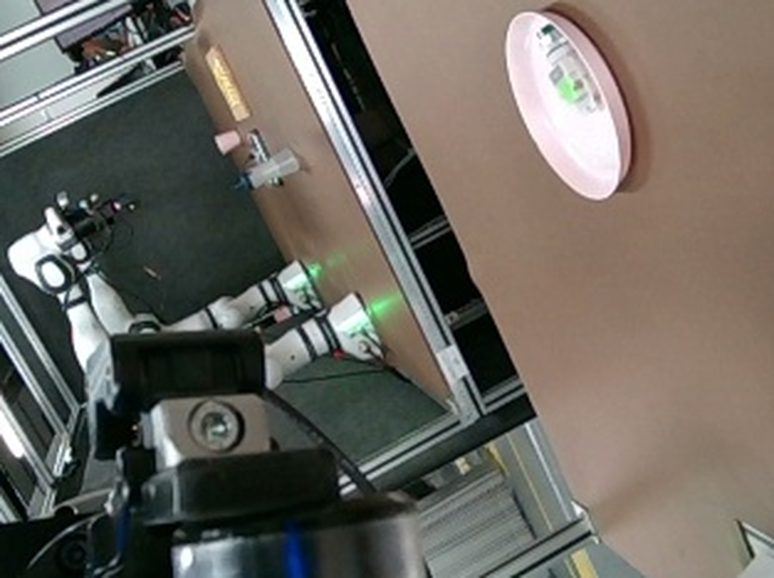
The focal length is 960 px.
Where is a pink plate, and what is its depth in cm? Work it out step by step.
Position in the image: (562, 85)
Opposite edges: (531, 12), (610, 196)
Span in the image = sqrt((610 - 531)**2 + (196 - 12)**2) = 200 px
Physical span ~ 17.9 cm
Depth = focal length * physical span / span in the image = 960 * 17.9 / 200 = 85.9 cm
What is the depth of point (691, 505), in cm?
112.4
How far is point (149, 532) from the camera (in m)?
0.196
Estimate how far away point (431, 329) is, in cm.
223.0
